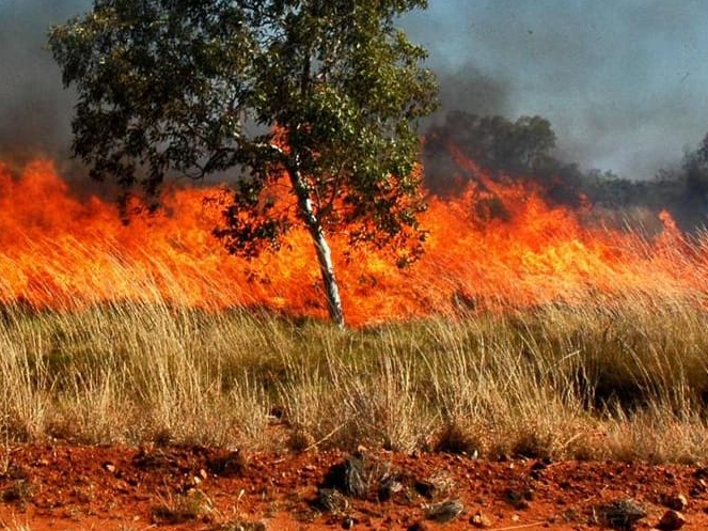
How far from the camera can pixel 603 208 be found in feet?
127

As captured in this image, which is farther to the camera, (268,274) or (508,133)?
(508,133)

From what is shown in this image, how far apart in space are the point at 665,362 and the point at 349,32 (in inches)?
246

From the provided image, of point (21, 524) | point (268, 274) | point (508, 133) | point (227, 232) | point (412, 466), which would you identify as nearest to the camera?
point (21, 524)

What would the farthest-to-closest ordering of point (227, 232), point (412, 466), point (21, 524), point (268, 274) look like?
point (268, 274) → point (227, 232) → point (412, 466) → point (21, 524)

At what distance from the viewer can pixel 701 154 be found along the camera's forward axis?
4032 centimetres

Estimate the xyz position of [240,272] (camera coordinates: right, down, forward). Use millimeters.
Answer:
(-1894, 120, 18678)

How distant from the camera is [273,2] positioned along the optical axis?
1554 centimetres

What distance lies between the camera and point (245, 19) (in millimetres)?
15395

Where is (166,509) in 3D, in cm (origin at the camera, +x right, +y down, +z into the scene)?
(-114, 147, 677)

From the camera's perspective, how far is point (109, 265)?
15098mm

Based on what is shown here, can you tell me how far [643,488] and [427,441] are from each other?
1700 millimetres

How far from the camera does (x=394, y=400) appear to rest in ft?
29.2

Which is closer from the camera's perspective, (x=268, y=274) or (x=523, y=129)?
(x=268, y=274)

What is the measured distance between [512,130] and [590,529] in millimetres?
34617

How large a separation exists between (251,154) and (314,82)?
54.6 inches

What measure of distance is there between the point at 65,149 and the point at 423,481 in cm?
3362

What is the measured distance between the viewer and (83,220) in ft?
81.5

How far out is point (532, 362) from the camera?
1235cm

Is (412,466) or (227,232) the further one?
(227,232)

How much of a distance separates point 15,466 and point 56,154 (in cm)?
3318

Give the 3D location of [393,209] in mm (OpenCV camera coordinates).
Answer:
(546, -802, 16309)

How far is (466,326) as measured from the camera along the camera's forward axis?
1429cm
